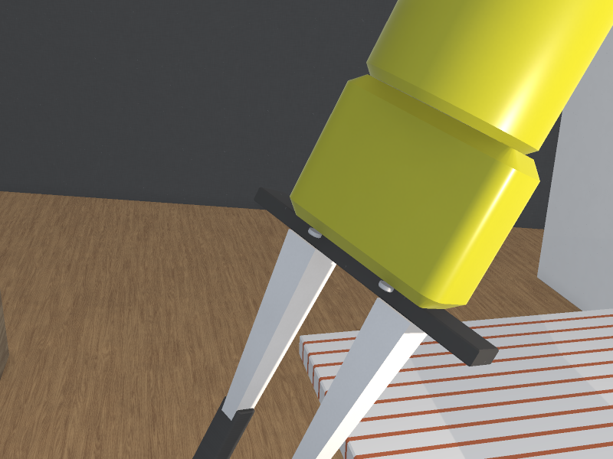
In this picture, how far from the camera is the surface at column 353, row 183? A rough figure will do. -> around 0.2 m
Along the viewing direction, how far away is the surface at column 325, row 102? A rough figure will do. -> around 3.9 m
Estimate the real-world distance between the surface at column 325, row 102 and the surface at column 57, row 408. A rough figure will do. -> around 2.3 m
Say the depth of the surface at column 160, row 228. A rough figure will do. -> around 3.8 m
